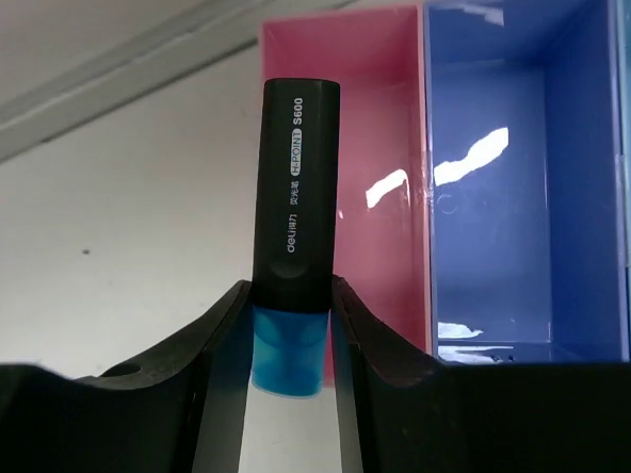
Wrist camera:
Prompt: I need to know which is nearer the camera, the blue bin at (519, 188) or the black highlighter at (297, 188).
Response: black highlighter

Prompt: Is the point at (309, 248) nearer to the point the photo was taken from than the pink bin at (386, 134)? Write 1 for yes and 0 for no.
Response: 1

Prompt: Relative to the camera, is the point at (381, 53) nearer than the point at (104, 4)? Write 1 for yes and 0 for no.
Response: 1

Prompt: What is the direct line distance between the point at (104, 4) and the point at (309, 248)? I need it in centimeters. Number only.
Response: 23.3

